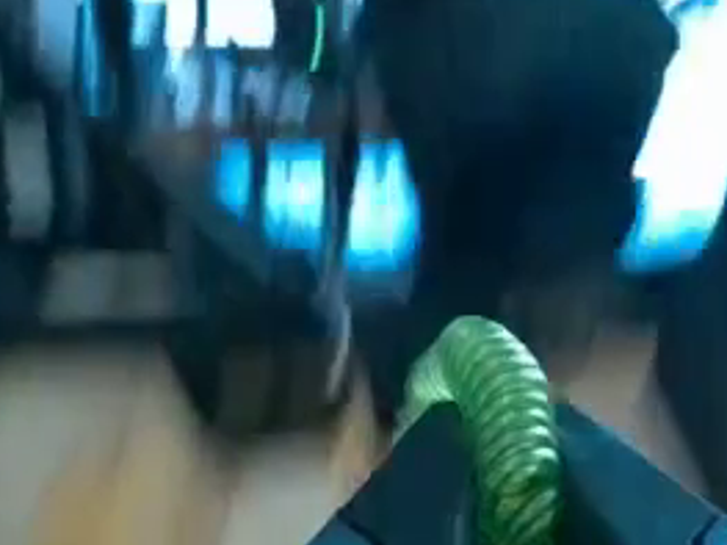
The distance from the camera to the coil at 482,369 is nine centimetres.
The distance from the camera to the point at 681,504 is seven centimetres.
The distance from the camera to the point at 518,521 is eight centimetres.
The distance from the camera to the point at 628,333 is twenty-one centimetres.
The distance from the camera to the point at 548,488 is eight centimetres.
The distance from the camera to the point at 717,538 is seven centimetres.
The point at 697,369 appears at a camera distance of twenty centimetres.
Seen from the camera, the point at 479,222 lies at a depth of twenty centimetres.
